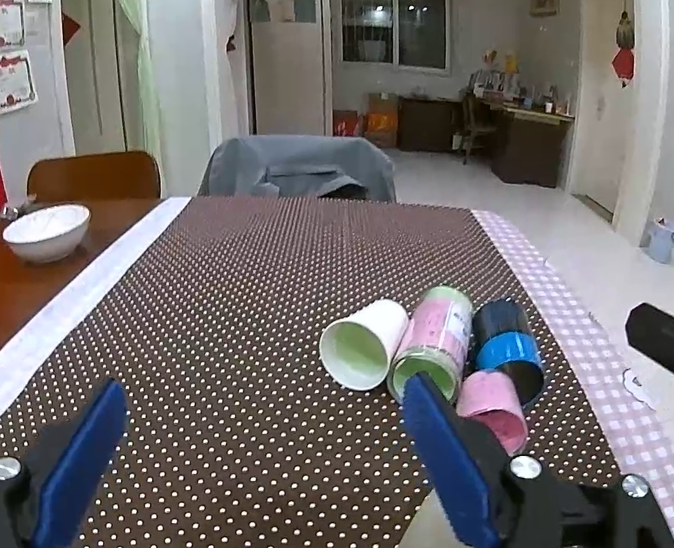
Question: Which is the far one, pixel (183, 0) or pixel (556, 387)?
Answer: Pixel (183, 0) is further away.

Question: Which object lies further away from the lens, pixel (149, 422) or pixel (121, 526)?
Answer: Pixel (149, 422) is the more distant one.

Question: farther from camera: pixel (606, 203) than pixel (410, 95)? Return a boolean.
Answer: false

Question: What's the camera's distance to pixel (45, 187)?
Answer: It's 0.987 m away.

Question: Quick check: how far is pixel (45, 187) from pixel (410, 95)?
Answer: Close to 4.566 m.

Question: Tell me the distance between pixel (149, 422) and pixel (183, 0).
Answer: That's roughly 2.445 m.

